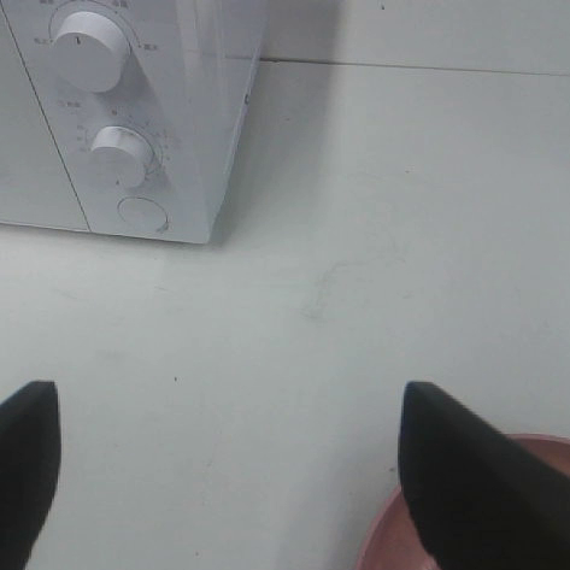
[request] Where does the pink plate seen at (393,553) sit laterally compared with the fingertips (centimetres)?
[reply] 8.8 cm right.
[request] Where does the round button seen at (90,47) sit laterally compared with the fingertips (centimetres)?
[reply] 6.6 cm left.
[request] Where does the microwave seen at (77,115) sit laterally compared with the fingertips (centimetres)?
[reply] 8.7 cm left.
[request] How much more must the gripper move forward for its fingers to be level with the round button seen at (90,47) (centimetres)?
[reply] About 22.0 cm.
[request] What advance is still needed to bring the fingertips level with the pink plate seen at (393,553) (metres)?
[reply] About 0.142 m.
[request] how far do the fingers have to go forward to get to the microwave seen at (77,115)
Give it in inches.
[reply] About 10.6 in.
